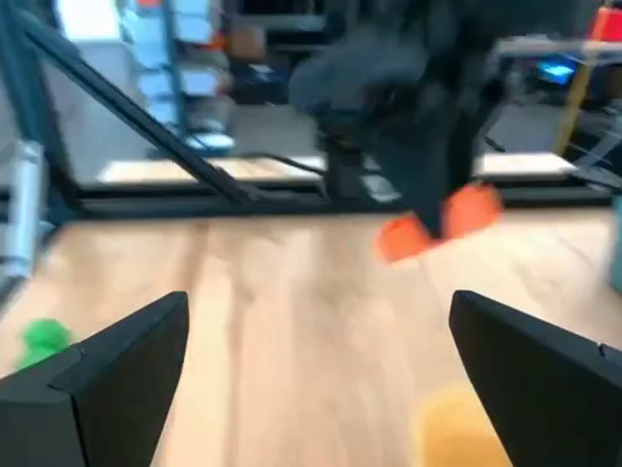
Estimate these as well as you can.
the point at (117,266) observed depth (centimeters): 42.8
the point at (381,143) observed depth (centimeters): 22.7
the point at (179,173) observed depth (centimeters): 60.4
